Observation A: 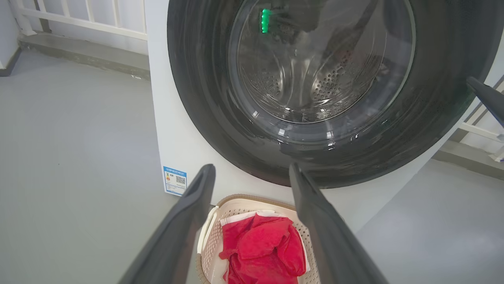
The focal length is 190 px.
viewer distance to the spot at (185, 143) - 474 mm
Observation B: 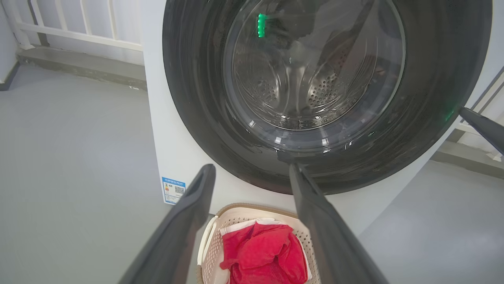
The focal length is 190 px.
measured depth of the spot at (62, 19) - 1165 mm
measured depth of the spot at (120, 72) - 1206 mm
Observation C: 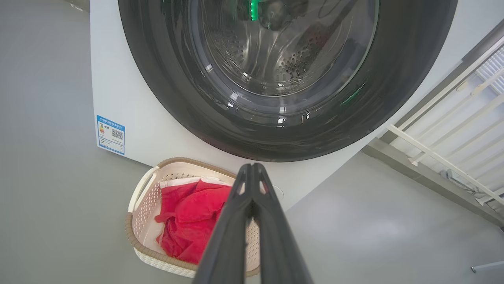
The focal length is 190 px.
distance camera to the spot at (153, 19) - 285 mm
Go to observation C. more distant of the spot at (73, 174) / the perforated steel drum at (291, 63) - the spot at (73, 174)
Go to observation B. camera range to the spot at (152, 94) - 395 mm
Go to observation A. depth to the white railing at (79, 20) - 1188 mm
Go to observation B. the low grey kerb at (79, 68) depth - 1194 mm
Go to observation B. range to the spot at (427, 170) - 1129 mm
